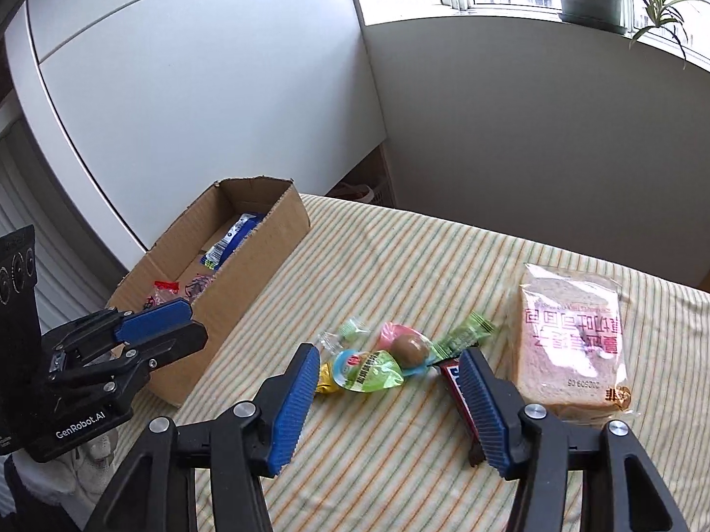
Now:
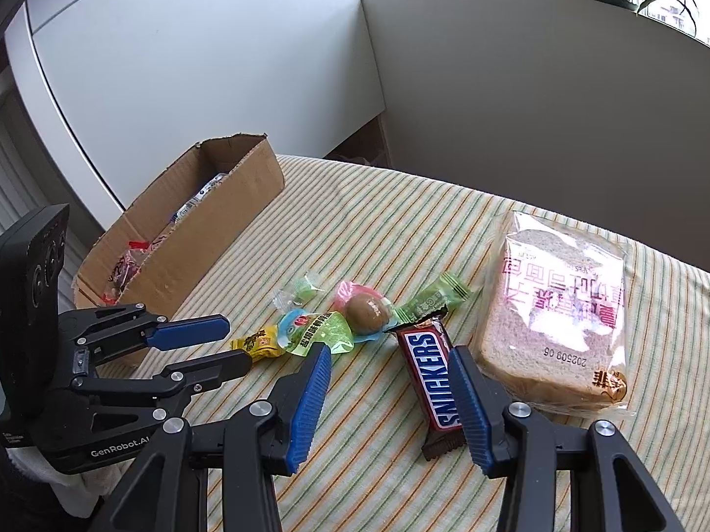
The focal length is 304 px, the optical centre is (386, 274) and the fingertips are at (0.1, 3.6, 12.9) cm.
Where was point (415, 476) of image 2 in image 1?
[462, 481]
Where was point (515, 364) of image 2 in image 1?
[545, 395]
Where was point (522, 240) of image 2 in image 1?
[535, 289]
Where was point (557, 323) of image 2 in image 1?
[573, 357]
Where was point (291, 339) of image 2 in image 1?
[348, 378]
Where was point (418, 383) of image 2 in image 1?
[461, 405]
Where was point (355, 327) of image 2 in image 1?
[402, 363]
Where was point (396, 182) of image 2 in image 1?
[418, 225]
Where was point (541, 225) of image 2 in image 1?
[548, 272]
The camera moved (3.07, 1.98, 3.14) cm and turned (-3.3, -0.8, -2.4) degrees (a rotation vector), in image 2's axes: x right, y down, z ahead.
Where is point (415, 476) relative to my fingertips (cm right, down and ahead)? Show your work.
Same point in image 1: (462, 481)
Lens distortion: too large to triangulate
Estimated depth ≈ 13.1 cm
Right of the camera ≈ 1.5 cm
Down from the camera ≈ 10.5 cm
From the fingertips = (right, down, depth) - fingertips = (1.5, 10.5, 13.1) - (0.1, 3.6, 12.9) = (1.4, 6.9, 0.2) cm
Is that point where the fingertips would close? no
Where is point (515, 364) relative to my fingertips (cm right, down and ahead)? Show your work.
Same point in image 1: (545, 395)
Lens distortion: too large to triangulate
Estimated depth ≈ 12.5 cm
Right of the camera ≈ 5.9 cm
Down from the camera ≈ 4.1 cm
From the fingertips = (right, down, depth) - fingertips = (5.9, 4.1, 12.5) - (0.1, 3.6, 12.9) = (5.8, 0.5, -0.4) cm
Is that point where the fingertips would close? no
